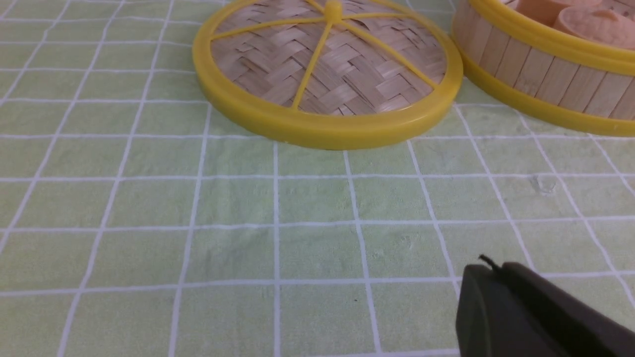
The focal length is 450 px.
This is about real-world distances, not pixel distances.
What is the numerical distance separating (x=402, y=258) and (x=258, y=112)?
0.451 feet

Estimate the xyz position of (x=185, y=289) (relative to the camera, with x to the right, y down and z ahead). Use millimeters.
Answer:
(-68, 54, 228)

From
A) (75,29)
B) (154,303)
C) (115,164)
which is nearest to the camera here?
(154,303)

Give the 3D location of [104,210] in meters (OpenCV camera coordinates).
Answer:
(-0.124, 0.015, 0.259)

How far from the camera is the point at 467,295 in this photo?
111 mm

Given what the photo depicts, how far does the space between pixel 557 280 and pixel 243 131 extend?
0.712 feet

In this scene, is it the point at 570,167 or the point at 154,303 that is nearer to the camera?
the point at 154,303

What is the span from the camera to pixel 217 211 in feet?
0.868

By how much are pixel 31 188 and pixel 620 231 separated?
358 mm

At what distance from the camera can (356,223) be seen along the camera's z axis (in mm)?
267

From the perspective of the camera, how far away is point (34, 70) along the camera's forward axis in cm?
34.6

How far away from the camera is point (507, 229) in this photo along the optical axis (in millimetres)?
273

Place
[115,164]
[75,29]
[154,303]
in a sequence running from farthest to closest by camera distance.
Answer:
[75,29] > [115,164] > [154,303]

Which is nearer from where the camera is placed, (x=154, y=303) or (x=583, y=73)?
(x=154, y=303)

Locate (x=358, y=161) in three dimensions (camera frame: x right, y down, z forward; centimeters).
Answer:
(2.7, -1.5, 30.5)

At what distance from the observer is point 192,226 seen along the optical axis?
256 millimetres

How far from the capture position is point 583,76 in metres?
0.322

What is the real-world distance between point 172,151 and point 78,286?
10.4 centimetres

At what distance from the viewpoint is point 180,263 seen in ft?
0.783

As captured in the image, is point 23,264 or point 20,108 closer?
point 23,264

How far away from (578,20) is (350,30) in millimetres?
166

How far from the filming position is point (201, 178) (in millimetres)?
282

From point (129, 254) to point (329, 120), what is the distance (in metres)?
0.150
